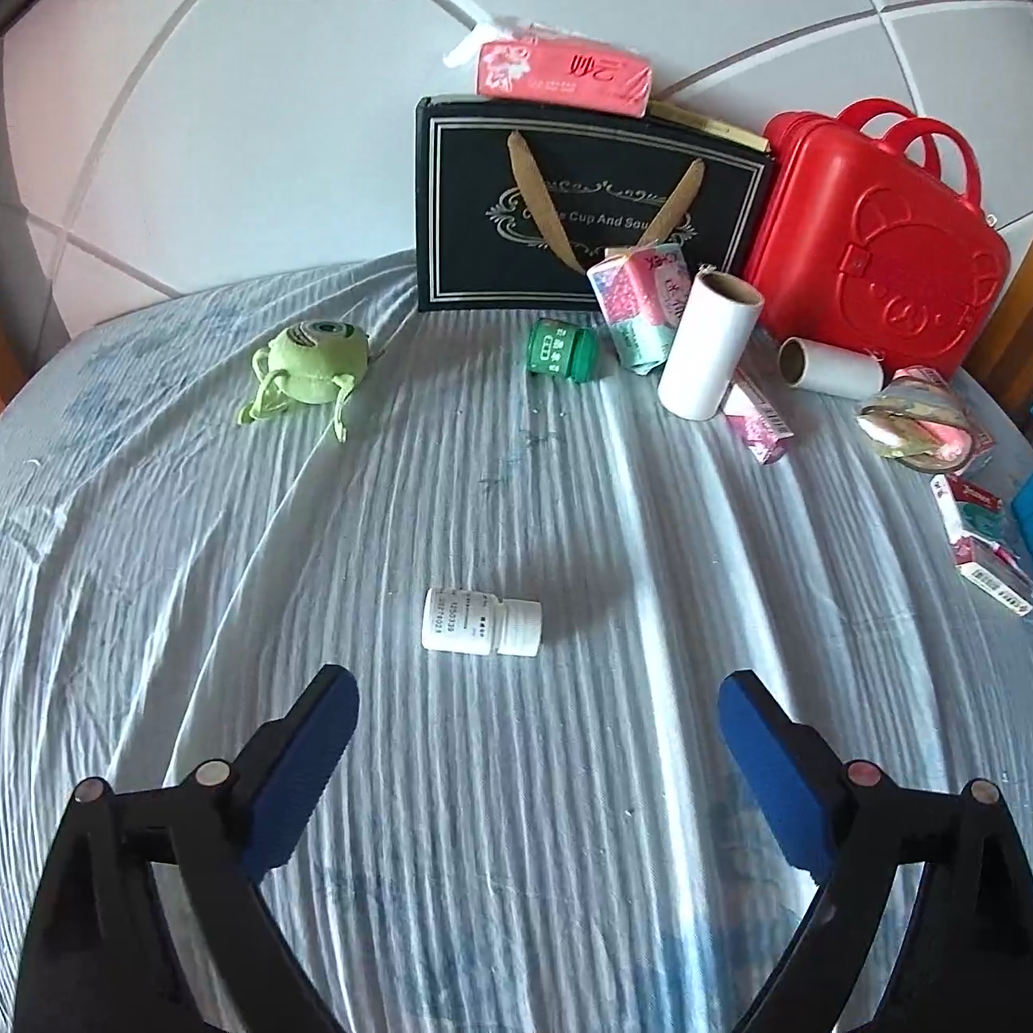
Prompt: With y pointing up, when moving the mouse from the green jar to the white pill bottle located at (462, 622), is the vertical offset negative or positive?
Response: negative

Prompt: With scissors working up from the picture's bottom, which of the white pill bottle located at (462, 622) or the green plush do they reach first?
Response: the white pill bottle

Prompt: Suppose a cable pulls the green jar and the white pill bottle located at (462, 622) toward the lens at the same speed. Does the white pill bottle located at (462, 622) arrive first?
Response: yes

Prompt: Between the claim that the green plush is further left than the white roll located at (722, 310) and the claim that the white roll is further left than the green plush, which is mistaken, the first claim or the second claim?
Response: the second claim

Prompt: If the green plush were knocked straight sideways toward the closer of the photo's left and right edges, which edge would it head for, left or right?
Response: left

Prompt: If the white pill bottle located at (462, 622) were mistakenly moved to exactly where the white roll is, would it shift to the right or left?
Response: right

